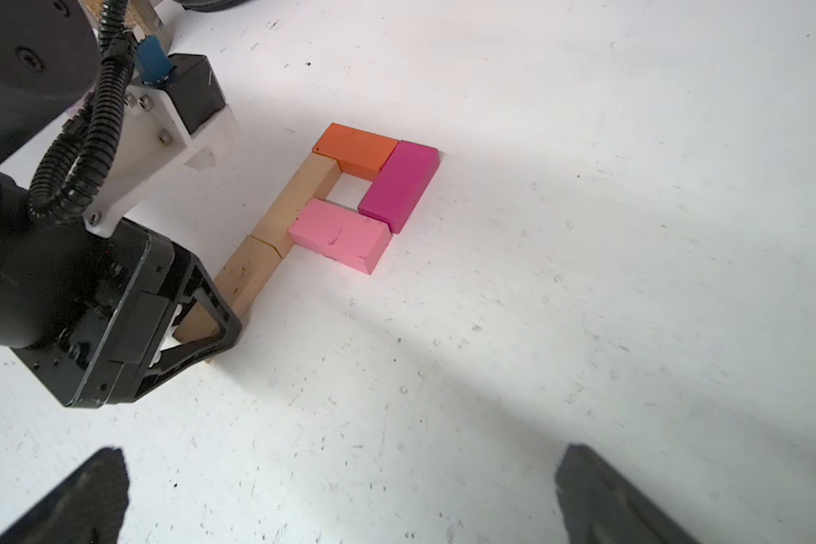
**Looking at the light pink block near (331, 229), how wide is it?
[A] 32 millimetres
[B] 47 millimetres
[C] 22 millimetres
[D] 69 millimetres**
[A] 32 millimetres

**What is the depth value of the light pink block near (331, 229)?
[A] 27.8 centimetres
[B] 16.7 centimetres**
[A] 27.8 centimetres

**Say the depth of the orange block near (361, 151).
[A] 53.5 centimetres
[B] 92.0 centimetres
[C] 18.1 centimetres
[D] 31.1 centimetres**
[D] 31.1 centimetres

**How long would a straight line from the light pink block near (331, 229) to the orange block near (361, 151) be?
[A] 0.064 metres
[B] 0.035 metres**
[A] 0.064 metres

